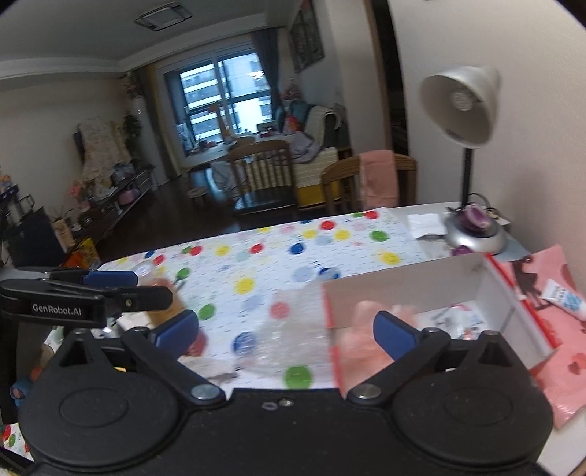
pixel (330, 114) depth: 195.7cm
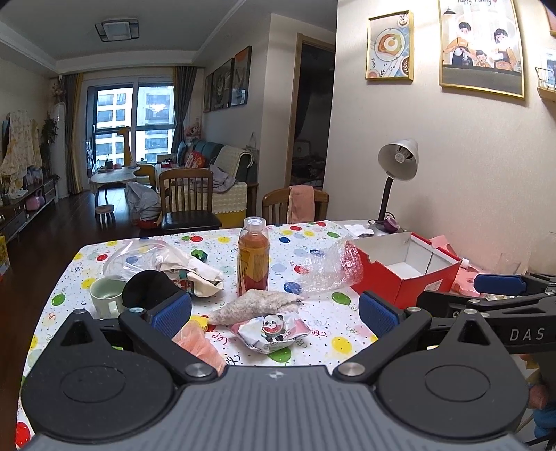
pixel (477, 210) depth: 77.4cm
